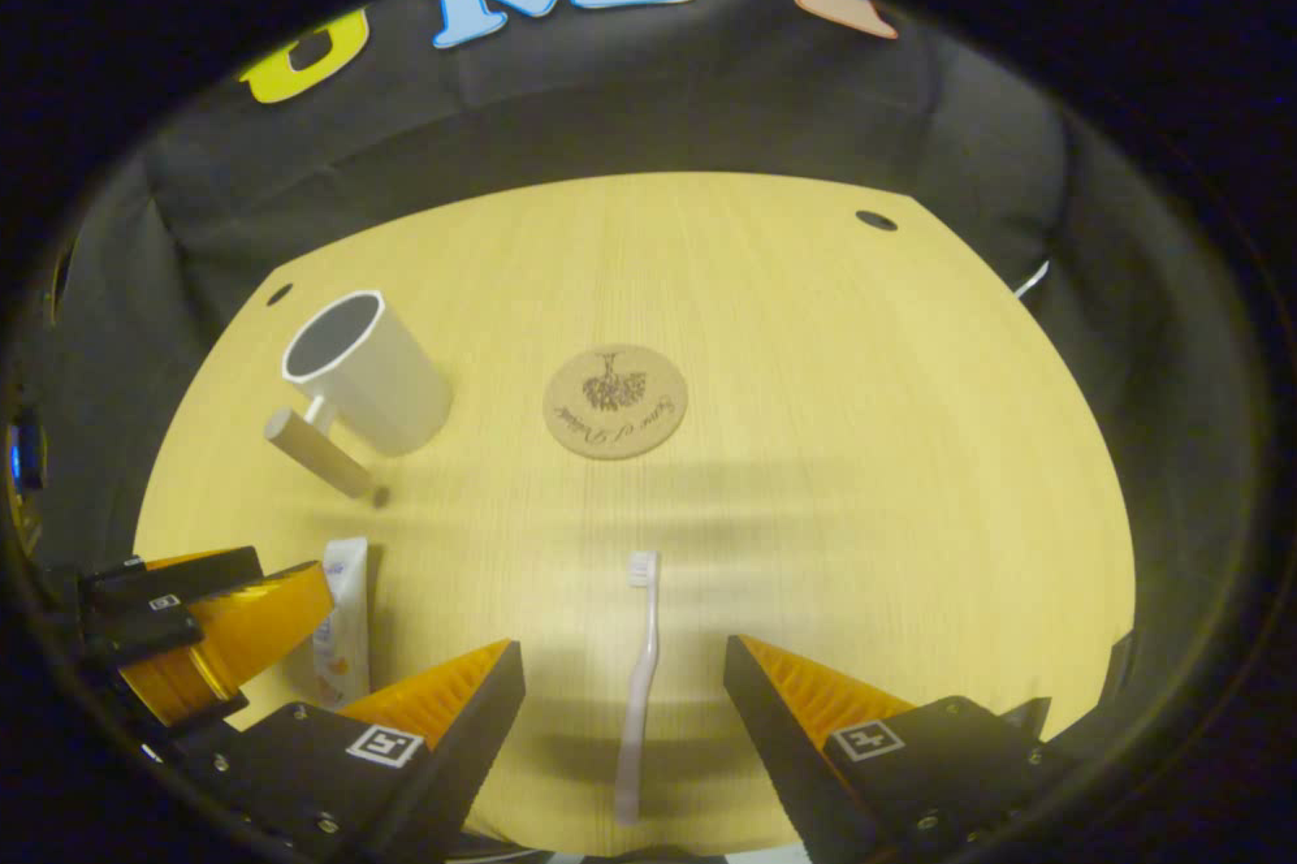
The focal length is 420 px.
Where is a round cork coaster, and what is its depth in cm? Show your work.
Location: (617, 393)
Edges: (544, 402), (686, 402)
Size in the image = 686 − 544 = 142 px
Actual size ≈ 8.5 cm
Distance from the camera = focal length × actual size / size in the image = 420 × 8.5 / 142 = 25.1 cm
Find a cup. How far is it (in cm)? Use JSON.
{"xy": [357, 363], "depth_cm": 16.5}
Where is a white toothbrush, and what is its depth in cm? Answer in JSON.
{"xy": [645, 558], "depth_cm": 20.1}
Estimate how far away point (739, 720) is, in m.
0.159
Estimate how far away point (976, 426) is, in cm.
21.9
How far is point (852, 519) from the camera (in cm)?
20.1
